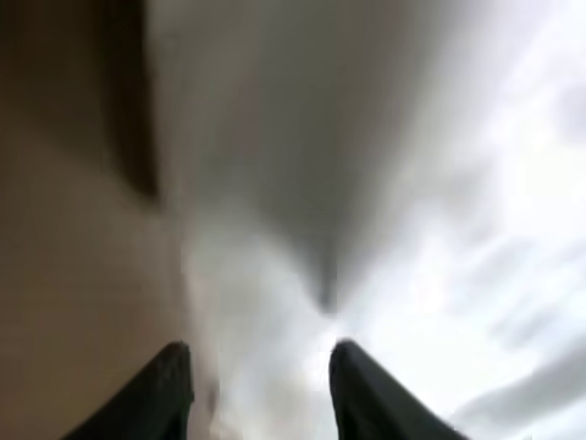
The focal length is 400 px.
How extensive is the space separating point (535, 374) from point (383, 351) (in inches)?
2.97

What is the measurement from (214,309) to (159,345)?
0.083ft

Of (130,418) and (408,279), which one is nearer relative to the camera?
(130,418)

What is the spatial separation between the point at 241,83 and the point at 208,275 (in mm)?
63

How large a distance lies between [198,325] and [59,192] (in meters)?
0.07

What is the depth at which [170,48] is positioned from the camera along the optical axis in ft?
0.34

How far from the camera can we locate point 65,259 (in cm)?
12.3

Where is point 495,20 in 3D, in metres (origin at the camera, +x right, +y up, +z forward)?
(0.056, 0.056, 0.114)

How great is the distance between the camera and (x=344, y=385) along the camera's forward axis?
0.08 meters

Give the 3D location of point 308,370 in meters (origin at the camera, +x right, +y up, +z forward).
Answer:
(0.006, -0.060, 0.159)

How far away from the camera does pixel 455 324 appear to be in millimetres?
161

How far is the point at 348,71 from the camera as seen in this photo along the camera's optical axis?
11.3cm

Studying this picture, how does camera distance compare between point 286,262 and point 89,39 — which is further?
point 286,262

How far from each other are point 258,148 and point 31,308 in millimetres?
94

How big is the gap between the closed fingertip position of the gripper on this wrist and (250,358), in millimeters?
60

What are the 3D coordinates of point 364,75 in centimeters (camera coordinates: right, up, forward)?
(2.0, 4.1, 11.5)

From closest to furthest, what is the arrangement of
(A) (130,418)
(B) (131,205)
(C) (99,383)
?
1. (A) (130,418)
2. (B) (131,205)
3. (C) (99,383)

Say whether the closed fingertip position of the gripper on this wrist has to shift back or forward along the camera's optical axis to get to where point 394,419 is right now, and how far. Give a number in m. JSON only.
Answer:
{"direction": "back", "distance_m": 0.035}

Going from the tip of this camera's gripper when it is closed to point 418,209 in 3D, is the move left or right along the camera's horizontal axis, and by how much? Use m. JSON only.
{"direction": "right", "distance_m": 0.050}

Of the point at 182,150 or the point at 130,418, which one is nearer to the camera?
the point at 130,418

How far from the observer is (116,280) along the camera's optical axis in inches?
5.06

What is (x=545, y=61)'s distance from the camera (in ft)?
0.40

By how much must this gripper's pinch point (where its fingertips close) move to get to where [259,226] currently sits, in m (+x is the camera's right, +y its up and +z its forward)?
(-0.003, 0.032, 0.034)

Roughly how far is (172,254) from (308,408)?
0.09m

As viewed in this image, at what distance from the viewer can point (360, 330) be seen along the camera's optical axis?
0.15 metres

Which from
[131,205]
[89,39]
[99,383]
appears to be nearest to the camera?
[89,39]

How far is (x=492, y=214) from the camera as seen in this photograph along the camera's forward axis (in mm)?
142
